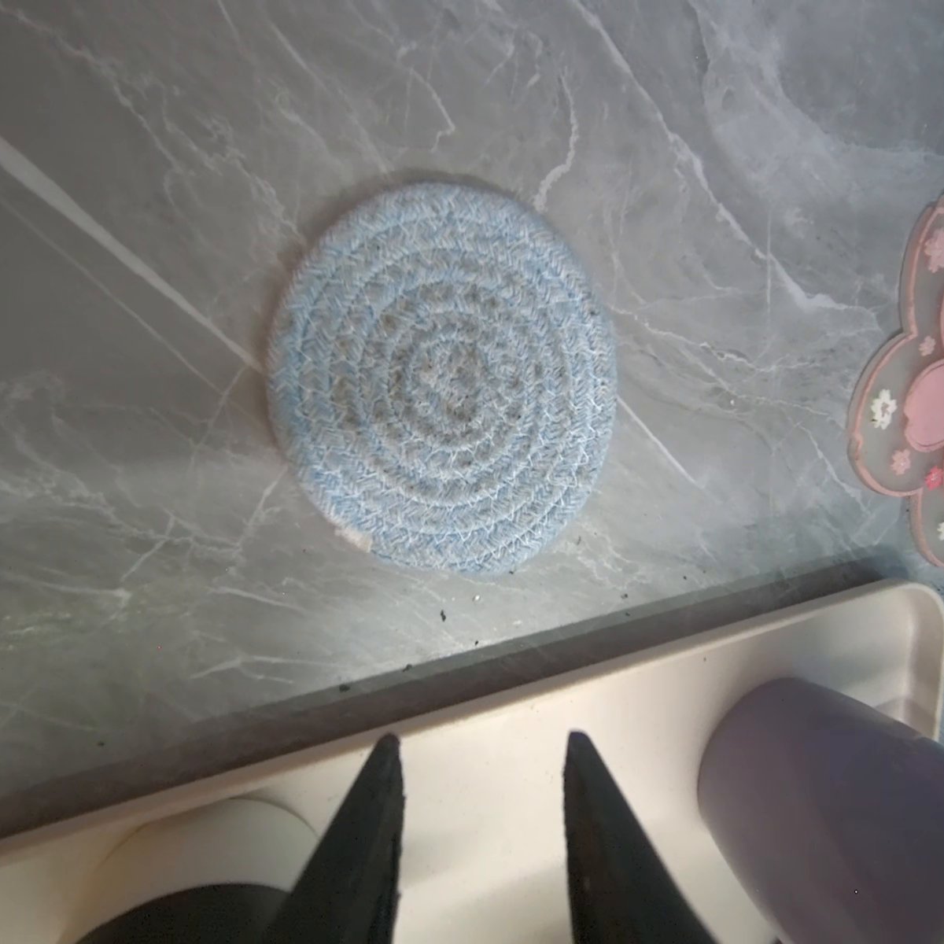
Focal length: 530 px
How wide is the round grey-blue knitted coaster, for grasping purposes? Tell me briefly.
Approximately 10.3 centimetres.

